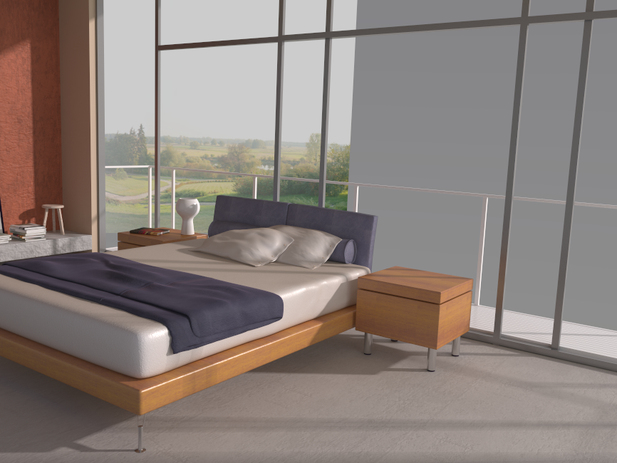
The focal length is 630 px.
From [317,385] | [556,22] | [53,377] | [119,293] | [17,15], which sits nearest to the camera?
[53,377]

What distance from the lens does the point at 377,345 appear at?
4.71 metres

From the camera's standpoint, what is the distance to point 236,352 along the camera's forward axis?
3.54 meters

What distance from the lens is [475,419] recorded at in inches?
138

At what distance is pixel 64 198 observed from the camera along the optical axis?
7785 millimetres

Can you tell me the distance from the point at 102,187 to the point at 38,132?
3.21ft

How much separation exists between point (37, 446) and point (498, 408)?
249 centimetres

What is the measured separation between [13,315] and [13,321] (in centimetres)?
4

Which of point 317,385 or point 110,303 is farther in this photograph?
point 317,385

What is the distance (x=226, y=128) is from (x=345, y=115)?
4816 mm

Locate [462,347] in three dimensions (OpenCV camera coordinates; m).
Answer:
(1.16, 0.87, 4.75)

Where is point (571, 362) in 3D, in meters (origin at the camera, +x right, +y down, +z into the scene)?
(1.89, 0.94, 4.52)

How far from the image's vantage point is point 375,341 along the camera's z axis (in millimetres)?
4807

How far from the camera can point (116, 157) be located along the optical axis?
23.6 metres

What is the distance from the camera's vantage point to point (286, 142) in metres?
25.1

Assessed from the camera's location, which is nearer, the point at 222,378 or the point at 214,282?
the point at 222,378

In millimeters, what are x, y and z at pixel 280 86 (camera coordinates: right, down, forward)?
(-258, -1329, 5801)

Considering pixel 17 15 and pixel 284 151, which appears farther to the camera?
pixel 284 151

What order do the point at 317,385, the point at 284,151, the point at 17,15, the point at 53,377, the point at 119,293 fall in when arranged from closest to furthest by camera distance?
the point at 53,377 → the point at 119,293 → the point at 317,385 → the point at 17,15 → the point at 284,151

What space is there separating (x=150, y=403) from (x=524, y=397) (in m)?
2.24

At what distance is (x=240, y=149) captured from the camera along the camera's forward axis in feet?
81.1

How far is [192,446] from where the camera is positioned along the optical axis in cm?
308

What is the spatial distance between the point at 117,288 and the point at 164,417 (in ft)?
2.60
